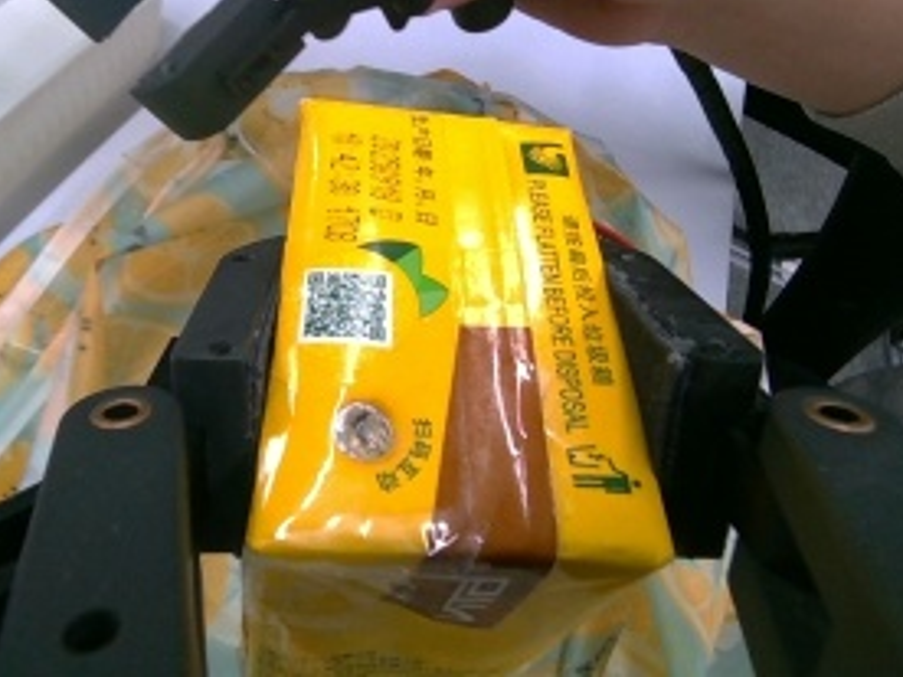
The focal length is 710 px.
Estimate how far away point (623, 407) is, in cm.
8.1
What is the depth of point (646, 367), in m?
0.080
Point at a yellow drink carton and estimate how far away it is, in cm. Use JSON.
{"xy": [459, 515], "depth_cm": 7.1}
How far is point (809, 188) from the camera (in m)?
1.486
